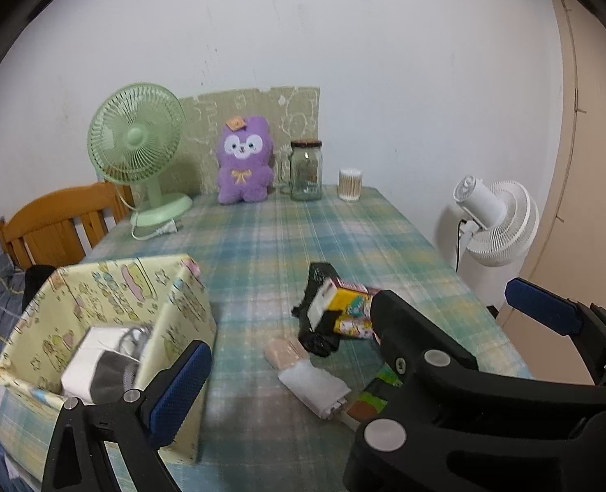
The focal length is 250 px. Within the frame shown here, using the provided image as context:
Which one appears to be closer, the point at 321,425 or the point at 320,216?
the point at 321,425

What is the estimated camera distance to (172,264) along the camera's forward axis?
205 millimetres

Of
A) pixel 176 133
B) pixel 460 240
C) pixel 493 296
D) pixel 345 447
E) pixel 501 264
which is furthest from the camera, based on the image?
pixel 493 296

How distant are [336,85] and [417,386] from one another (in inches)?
27.31

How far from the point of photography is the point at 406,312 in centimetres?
7.8

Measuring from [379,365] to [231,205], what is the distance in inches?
19.25

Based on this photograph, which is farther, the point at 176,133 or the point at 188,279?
the point at 176,133

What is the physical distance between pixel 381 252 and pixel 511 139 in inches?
32.14

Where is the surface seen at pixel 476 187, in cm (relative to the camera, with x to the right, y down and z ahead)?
(45.6, -16.8, 54.8)

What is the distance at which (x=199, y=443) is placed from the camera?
0.146 m

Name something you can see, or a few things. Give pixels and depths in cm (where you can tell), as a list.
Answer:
- wooden chair [56, 221]
- white roll [315, 384]: 18.8 cm
- green desk fan [139, 147]: 39.7 cm
- beige roll [282, 351]: 21.7 cm
- yellow printed pack [348, 307]: 21.2 cm
- purple plush toy [243, 159]: 55.1 cm

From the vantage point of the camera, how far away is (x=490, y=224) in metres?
0.585

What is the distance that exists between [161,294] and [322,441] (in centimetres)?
19.6

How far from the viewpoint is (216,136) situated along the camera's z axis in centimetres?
60.2

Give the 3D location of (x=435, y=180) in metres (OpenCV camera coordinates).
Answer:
(0.423, -0.222, 0.720)

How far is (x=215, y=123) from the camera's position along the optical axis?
0.585 metres

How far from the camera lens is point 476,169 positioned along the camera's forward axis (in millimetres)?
707

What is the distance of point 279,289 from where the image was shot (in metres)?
0.319
